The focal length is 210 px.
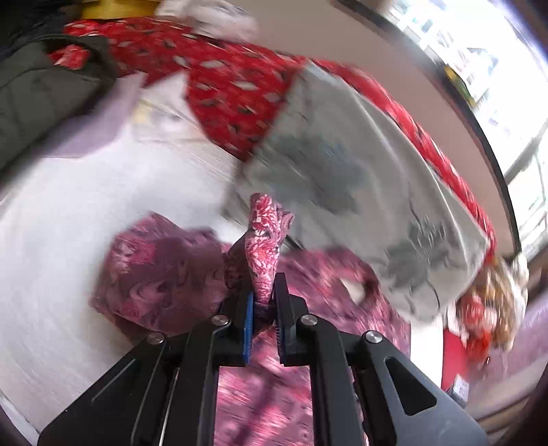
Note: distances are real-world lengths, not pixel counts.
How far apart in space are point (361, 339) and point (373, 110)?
353mm

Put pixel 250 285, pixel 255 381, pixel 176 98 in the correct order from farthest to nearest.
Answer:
1. pixel 176 98
2. pixel 255 381
3. pixel 250 285

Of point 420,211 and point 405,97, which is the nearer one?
point 420,211

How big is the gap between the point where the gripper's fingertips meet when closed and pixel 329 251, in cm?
21.2

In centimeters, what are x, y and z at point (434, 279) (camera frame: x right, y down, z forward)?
(36.8, 12.2, 34.8)

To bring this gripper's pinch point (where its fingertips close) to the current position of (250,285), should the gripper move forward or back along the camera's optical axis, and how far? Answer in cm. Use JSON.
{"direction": "back", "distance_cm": 2.3}

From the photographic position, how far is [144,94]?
331mm

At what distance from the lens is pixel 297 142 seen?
31.1cm

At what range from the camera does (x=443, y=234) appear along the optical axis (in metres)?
0.315

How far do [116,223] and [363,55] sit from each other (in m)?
0.680

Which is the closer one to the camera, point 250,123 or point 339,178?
point 339,178

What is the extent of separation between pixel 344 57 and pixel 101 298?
2.332 feet

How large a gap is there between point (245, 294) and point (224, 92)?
401mm

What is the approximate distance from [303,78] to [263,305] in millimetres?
361

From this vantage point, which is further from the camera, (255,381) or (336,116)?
(336,116)

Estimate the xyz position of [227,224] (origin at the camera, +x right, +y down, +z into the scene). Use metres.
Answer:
(-0.060, 0.001, 0.306)

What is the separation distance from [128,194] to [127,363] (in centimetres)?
26.5

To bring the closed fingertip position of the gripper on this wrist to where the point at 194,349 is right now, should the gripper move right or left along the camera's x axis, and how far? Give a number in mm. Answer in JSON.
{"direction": "left", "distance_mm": 24}

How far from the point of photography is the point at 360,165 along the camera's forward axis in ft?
0.958

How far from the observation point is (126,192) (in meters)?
0.247

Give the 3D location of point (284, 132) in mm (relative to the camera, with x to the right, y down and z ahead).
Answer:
(27, -150, 324)

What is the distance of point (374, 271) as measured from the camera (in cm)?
34.1

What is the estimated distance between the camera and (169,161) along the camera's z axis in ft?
1.043

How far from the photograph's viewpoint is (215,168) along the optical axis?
0.363m

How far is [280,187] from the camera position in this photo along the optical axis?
317mm

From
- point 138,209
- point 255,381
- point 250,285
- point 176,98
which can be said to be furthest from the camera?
point 176,98

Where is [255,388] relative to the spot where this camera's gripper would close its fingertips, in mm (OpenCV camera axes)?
(-13, 138, 42)
